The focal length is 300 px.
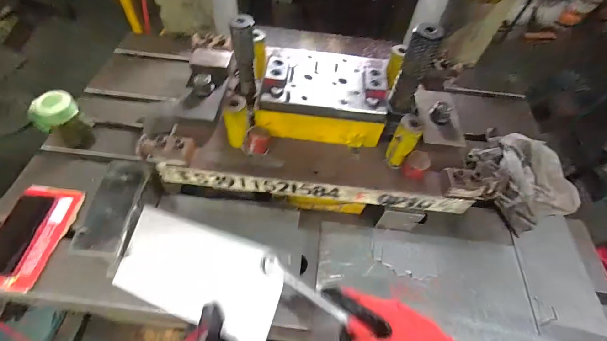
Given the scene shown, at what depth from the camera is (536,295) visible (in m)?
0.579

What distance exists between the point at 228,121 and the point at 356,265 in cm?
37.1

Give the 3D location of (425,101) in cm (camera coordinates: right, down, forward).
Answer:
(25.4, -14.4, 62.1)

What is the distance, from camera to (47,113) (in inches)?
24.50

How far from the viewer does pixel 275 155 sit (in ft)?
1.862

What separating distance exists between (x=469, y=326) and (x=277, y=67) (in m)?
0.591

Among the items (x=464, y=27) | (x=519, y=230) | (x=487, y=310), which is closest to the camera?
(x=487, y=310)

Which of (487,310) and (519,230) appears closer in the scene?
(487,310)

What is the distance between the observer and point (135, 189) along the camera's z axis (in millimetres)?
504

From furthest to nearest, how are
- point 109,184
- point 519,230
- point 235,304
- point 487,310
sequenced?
1. point 519,230
2. point 487,310
3. point 109,184
4. point 235,304

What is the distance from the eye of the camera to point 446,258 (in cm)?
60.8

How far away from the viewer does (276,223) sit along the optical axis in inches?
27.16

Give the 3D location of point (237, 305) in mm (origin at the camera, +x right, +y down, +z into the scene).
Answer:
(-92, 189, 415)

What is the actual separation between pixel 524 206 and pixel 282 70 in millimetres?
594

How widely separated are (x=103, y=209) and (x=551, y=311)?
81.7cm

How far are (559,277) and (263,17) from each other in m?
2.457

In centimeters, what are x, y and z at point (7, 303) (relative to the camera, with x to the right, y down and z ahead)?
(-59.3, 26.6, 58.8)

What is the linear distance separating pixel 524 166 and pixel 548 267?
0.227m

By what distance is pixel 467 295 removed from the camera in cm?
57.6

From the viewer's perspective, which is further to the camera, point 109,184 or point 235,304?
point 109,184

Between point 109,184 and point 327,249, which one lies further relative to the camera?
point 327,249

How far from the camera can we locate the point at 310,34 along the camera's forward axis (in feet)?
4.549

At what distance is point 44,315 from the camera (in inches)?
46.27
